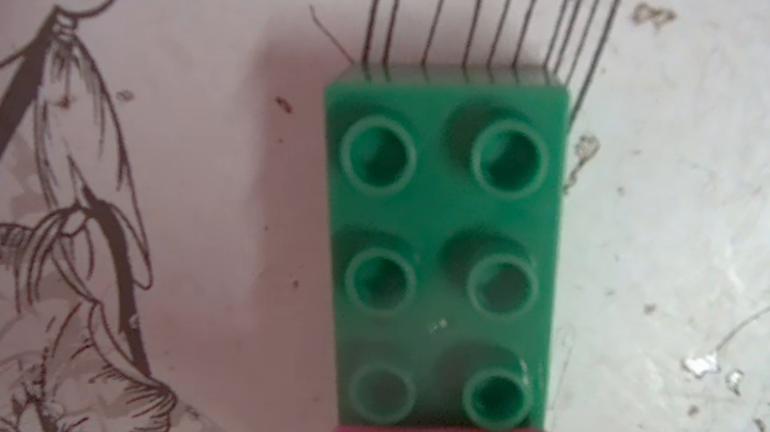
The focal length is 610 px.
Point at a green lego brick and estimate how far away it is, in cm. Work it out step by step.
Pixel: (443, 145)
Opposite edges: (332, 246), (557, 249)
Size in pixels = sqrt((557 - 332)^2 + (249 - 246)^2) = 225 px
Physical size ≈ 3.0 cm
Depth = focal length * physical size / size in pixels = 610 * 3.0 / 225 = 8.1 cm
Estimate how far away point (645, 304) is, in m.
0.106
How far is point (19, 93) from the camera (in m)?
0.100
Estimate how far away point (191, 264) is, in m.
0.108
